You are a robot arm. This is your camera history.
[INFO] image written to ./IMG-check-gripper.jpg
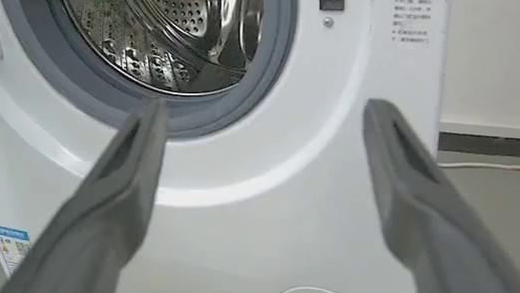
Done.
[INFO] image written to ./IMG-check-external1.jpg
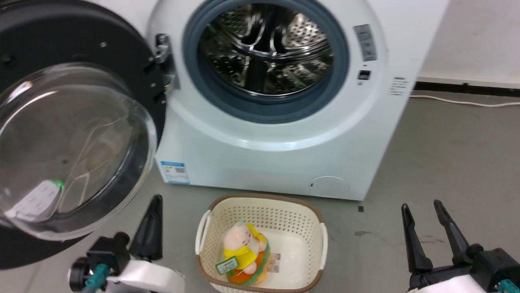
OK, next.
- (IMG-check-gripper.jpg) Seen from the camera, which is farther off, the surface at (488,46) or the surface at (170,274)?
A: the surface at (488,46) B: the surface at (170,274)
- A
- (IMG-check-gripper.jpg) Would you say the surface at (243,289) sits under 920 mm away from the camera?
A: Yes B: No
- A
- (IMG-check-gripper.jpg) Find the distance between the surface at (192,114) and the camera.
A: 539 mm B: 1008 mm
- A
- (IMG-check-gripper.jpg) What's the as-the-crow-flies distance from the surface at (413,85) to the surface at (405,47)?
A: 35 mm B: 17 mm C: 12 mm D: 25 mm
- A
